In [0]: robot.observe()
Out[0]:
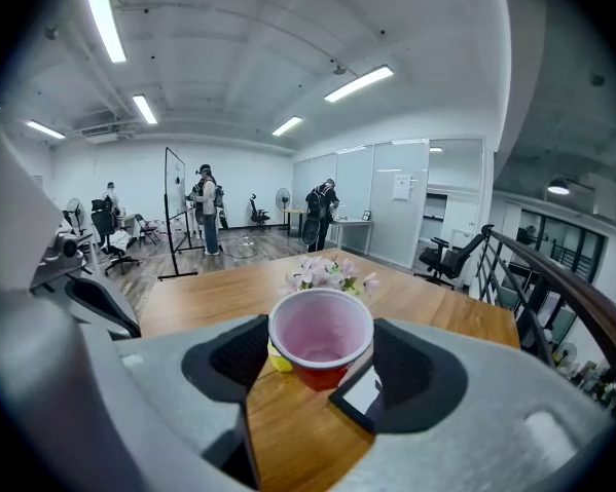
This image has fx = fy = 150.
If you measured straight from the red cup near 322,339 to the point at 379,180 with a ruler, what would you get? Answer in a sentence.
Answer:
It comes to 11.1 feet.
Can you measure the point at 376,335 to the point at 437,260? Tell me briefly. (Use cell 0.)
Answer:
Close to 7.5 feet.
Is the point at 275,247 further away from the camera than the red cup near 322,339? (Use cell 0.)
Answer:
Yes
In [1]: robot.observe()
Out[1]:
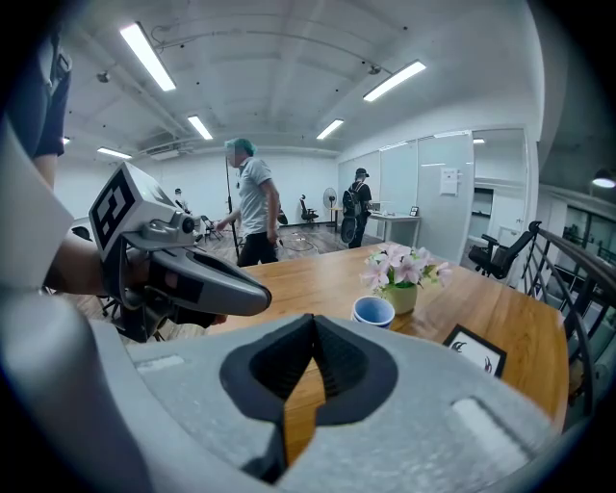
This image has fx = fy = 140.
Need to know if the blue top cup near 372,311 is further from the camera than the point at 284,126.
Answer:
No
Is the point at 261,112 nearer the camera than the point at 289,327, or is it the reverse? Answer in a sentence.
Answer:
The nearer one is the point at 289,327.
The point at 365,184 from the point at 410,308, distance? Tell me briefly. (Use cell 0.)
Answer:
Around 10.6 feet.
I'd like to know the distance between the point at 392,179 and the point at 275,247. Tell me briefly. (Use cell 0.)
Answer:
Just about 9.5 feet.
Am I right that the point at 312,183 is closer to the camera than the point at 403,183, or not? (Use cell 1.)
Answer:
No
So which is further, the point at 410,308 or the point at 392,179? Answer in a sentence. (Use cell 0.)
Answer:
The point at 392,179 lies farther out.
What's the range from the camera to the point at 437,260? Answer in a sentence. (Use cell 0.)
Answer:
Its depth is about 5.4 feet.
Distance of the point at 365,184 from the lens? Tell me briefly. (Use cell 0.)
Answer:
Maybe 10.2 feet.
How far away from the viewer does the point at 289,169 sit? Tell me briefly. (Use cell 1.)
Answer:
15.9 feet.
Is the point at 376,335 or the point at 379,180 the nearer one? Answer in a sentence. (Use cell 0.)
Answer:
The point at 376,335 is closest.
